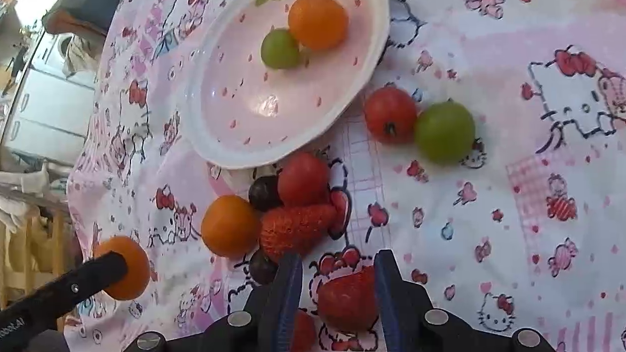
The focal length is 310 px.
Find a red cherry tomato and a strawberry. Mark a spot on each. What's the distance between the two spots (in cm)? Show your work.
Red cherry tomato: pixel (390, 109), depth ~ 15.5 cm
Strawberry: pixel (287, 229), depth ~ 16.7 cm
Difference across the image ~ 8.4 cm
Depth difference = 16.7 - 15.5 = 1.2 cm
Straight-line distance = sqrt(difference across the image**2 + depth difference**2) = sqrt(8.4**2 + 1.2**2) = 8.5 cm
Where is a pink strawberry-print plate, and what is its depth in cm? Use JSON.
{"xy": [248, 114], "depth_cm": 24.7}
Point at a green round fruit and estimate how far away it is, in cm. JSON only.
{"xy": [446, 127], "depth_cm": 14.1}
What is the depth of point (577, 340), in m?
0.094
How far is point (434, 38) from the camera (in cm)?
16.8
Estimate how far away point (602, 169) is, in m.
0.105
